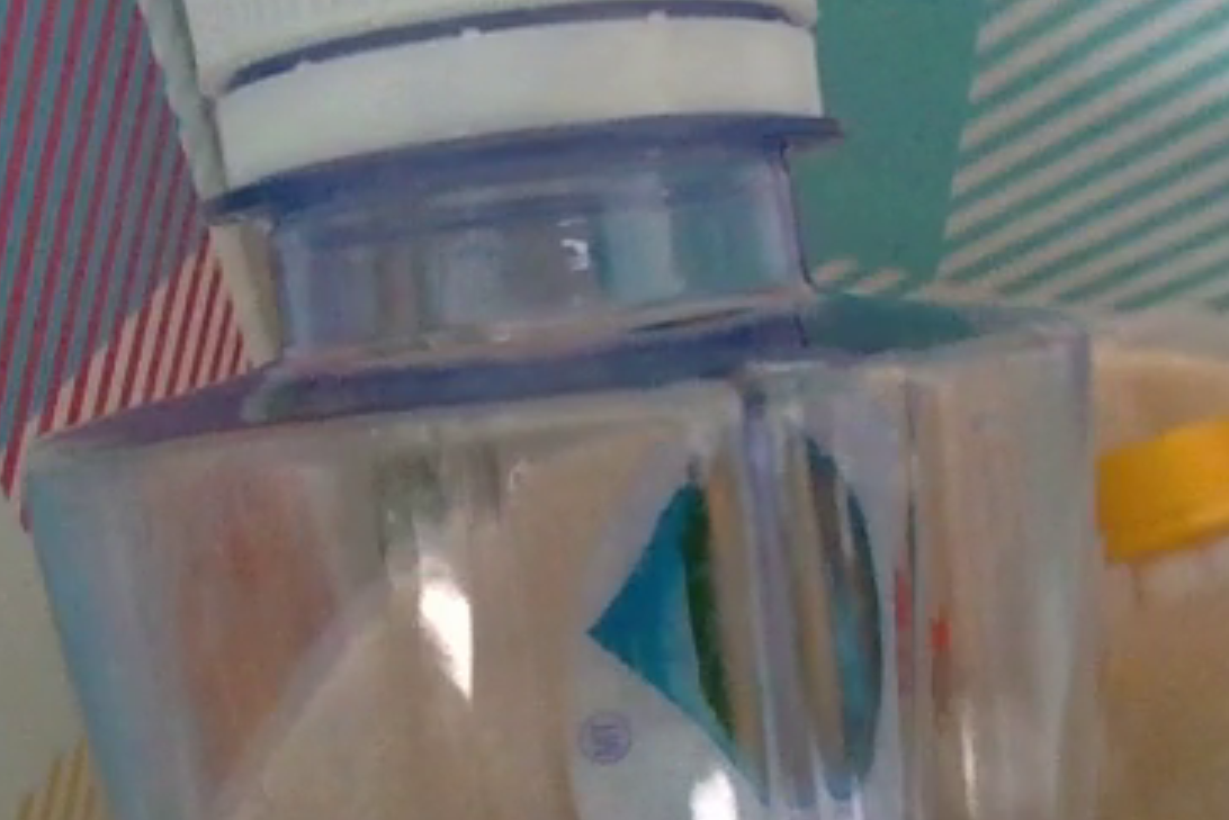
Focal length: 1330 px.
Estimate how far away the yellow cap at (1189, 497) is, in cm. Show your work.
Actual size: about 1.8 cm
Endpoints: (1168, 433), (1204, 542)
Apparent size = sqrt((1204 - 1168)^2 + (542 - 433)^2) = 115 px
Depth = focal length * actual size / apparent size = 1330 * 1.8 / 115 = 20.8 cm
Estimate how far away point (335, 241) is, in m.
0.072
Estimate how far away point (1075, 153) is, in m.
0.288
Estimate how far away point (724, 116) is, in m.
0.073
